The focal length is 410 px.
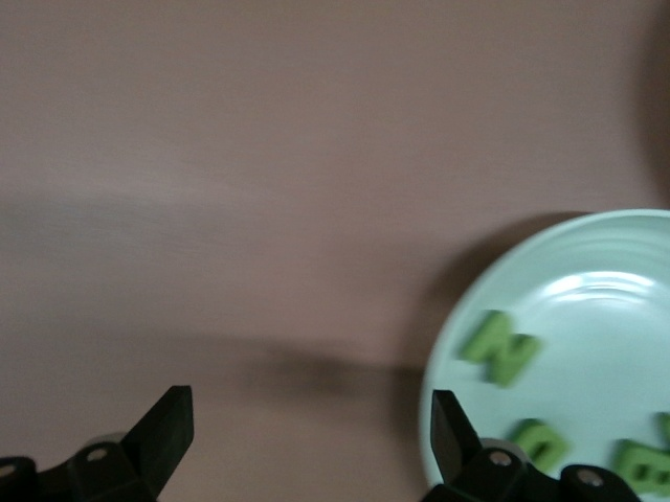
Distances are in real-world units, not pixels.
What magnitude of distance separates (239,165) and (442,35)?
12.7cm

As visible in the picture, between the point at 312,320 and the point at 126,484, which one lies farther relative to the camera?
the point at 312,320

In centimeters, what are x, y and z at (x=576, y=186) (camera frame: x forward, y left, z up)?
(21.5, -12.7, 3.7)

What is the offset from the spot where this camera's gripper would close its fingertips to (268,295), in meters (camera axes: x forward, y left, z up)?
(0.050, 0.027, 0.041)

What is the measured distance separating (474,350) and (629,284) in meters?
0.089

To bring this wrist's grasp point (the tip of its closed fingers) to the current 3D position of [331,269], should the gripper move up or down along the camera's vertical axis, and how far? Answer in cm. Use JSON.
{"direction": "up", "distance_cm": 5.5}

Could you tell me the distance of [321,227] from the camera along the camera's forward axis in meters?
0.214

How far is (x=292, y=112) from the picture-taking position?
212mm

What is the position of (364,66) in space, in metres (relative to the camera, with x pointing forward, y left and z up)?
(0.212, -0.014, 0.099)

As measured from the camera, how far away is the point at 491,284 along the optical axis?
0.203 meters

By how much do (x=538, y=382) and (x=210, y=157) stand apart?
21.0cm

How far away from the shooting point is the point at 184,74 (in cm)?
21.1

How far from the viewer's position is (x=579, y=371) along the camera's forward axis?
21.4 centimetres

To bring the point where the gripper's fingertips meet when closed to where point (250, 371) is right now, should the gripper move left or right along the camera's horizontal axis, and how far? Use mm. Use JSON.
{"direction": "left", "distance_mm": 36}

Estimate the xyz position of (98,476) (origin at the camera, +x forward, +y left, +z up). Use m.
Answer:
(0.095, 0.056, -0.052)

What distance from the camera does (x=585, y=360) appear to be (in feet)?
0.701

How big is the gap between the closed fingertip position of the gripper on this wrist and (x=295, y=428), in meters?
0.062

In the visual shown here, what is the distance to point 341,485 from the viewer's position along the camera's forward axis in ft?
0.715

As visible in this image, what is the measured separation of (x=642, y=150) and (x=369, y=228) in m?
0.153

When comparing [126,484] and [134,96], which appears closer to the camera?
[126,484]

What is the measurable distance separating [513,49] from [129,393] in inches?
10.79

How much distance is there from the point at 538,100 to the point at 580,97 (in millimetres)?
23

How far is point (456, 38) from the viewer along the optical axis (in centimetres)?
21.2

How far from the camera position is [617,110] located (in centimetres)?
21.5
